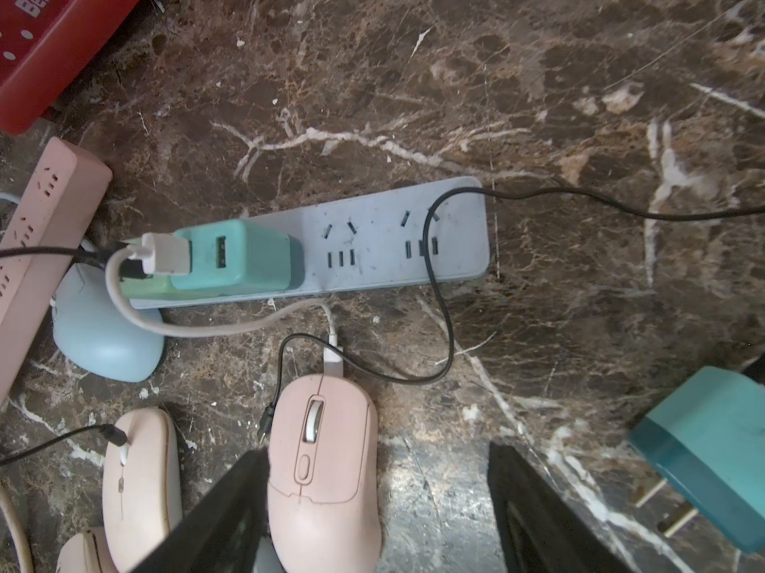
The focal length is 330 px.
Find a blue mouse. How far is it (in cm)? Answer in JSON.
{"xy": [100, 341], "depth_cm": 21.9}
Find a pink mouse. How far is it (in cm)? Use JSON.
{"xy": [324, 519], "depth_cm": 15.6}
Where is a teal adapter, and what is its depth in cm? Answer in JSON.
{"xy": [240, 252], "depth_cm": 13.2}
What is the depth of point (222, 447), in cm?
22.1
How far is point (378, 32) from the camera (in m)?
0.201
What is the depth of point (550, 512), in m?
0.067
